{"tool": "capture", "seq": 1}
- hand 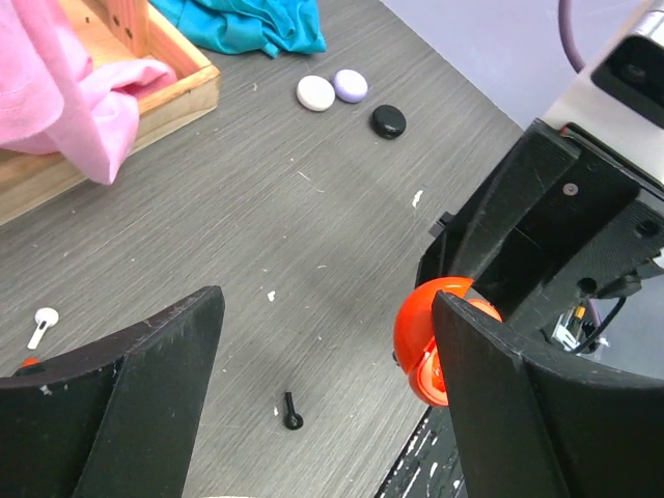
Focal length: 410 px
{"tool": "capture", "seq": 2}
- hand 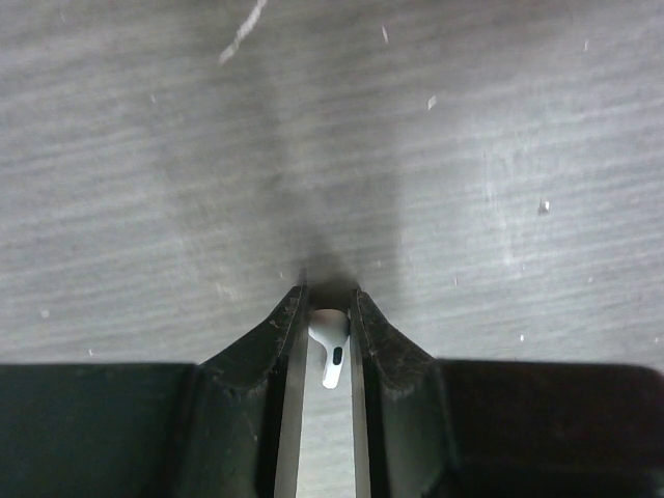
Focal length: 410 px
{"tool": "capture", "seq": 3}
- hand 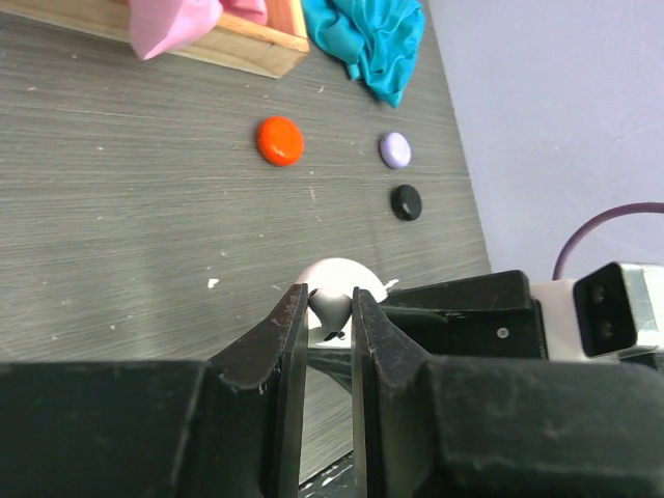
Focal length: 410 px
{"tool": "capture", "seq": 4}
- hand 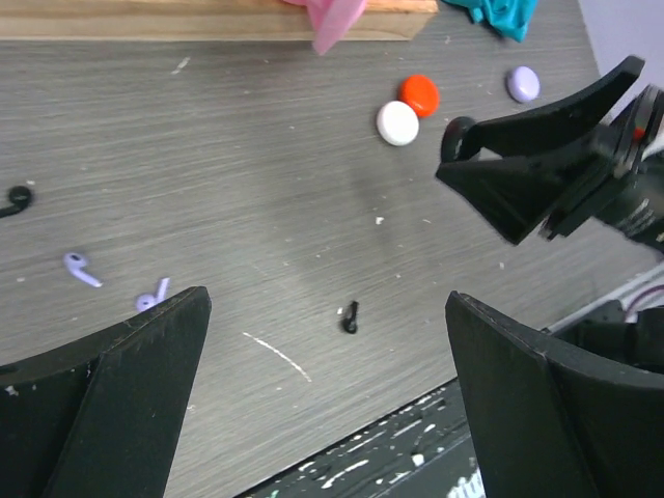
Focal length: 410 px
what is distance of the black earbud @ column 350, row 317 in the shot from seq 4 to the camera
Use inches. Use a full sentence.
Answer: The black earbud @ column 350, row 317 in the shot from seq 4 appears at a camera distance of 15.9 in.
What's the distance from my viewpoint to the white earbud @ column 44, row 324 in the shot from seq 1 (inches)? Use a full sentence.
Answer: Looking through the camera, the white earbud @ column 44, row 324 in the shot from seq 1 is about 12.6 in away.
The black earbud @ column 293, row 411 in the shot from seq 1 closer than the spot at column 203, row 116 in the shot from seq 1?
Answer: yes
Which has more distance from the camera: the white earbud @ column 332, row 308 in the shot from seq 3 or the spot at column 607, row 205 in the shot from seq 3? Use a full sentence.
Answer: From the camera's viewpoint, the farther of the spot at column 607, row 205 in the shot from seq 3 and the white earbud @ column 332, row 308 in the shot from seq 3 is the spot at column 607, row 205 in the shot from seq 3.
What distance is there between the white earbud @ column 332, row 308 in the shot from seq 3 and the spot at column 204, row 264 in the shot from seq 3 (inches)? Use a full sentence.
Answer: The real-world distance between the white earbud @ column 332, row 308 in the shot from seq 3 and the spot at column 204, row 264 in the shot from seq 3 is approximately 8.5 in.
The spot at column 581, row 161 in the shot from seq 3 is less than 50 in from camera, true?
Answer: yes
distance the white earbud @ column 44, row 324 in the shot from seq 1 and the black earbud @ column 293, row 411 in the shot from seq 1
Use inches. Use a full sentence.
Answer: The Euclidean distance from the white earbud @ column 44, row 324 in the shot from seq 1 to the black earbud @ column 293, row 411 in the shot from seq 1 measures 8.4 in.
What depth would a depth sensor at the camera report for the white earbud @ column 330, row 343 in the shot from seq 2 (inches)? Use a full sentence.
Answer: The image puts the white earbud @ column 330, row 343 in the shot from seq 2 at a depth of 6.0 in.
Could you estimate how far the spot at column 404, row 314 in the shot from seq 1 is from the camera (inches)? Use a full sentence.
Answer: The spot at column 404, row 314 in the shot from seq 1 lies at roughly 6.3 in from the camera.
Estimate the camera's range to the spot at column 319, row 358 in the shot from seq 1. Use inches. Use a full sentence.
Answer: The image puts the spot at column 319, row 358 in the shot from seq 1 at a depth of 15.3 in.
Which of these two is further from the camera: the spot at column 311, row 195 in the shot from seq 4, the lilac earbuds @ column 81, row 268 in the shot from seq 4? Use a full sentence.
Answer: Ranking the spot at column 311, row 195 in the shot from seq 4 and the lilac earbuds @ column 81, row 268 in the shot from seq 4 by depth, the farther comes out as the spot at column 311, row 195 in the shot from seq 4.
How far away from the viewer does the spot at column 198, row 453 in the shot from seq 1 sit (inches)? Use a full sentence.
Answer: The spot at column 198, row 453 in the shot from seq 1 has a depth from the camera of 12.7 in.
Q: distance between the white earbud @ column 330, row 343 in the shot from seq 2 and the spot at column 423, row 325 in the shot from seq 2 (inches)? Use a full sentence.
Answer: The 3D distance between the white earbud @ column 330, row 343 in the shot from seq 2 and the spot at column 423, row 325 in the shot from seq 2 comes to 1.4 in.
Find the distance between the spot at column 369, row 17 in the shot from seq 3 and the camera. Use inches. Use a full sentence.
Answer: The distance from the camera to the spot at column 369, row 17 in the shot from seq 3 is 20.0 in.
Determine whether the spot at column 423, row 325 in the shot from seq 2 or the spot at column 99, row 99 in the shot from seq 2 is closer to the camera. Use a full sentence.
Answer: Of the spot at column 99, row 99 in the shot from seq 2 and the spot at column 423, row 325 in the shot from seq 2, the one nearer the lens is the spot at column 99, row 99 in the shot from seq 2.
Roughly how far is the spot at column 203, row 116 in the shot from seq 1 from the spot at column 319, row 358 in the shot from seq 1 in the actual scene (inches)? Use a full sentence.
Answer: The estimated distance from the spot at column 319, row 358 in the shot from seq 1 to the spot at column 203, row 116 in the shot from seq 1 is 11.7 in.
